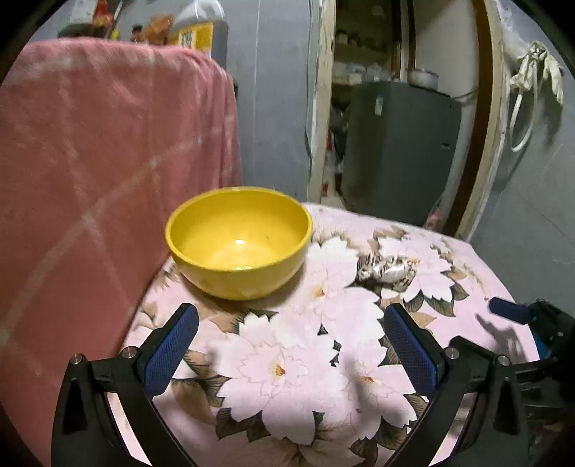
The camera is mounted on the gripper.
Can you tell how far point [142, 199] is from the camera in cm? The camera is 17.0 centimetres from point [142, 199].
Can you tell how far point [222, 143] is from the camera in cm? The camera is 36.2 centimetres from point [222, 143].
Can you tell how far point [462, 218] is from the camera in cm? The camera is 74.7 centimetres from point [462, 218].
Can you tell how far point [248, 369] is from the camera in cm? The camera is 14.5 centimetres from point [248, 369].
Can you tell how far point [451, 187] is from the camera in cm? The camera is 94.1 centimetres from point [451, 187].
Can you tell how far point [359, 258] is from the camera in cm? The camera is 23.2 centimetres from point [359, 258].
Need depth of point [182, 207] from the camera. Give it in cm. I'd say 20.9 centimetres.
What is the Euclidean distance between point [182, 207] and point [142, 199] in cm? 4.6 centimetres
